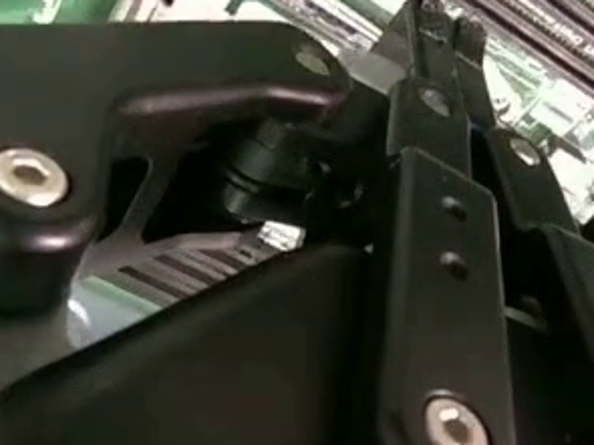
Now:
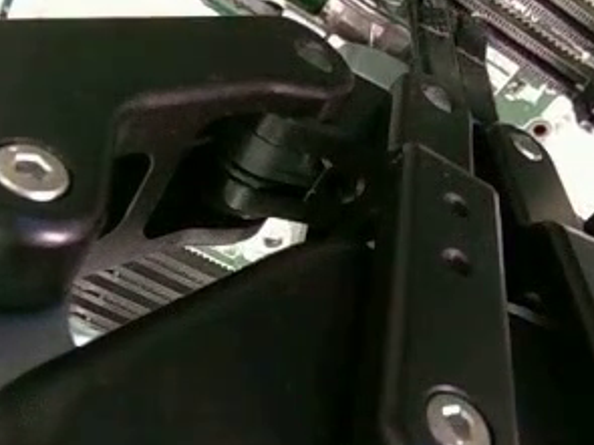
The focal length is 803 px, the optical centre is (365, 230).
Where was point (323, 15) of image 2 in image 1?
hidden
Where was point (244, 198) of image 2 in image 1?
moved
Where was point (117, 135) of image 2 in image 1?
on the gripper
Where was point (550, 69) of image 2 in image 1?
out of view
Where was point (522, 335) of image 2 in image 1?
on the gripper
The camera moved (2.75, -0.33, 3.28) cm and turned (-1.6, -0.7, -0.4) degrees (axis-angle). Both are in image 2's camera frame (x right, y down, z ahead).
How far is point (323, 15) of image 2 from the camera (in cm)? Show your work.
Same point in image 1: hidden, so can't triangulate
Depth by eye: about 15.3 cm
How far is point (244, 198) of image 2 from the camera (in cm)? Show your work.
Same point in image 1: it moved, so can't triangulate
Depth by eye: about 11.4 cm
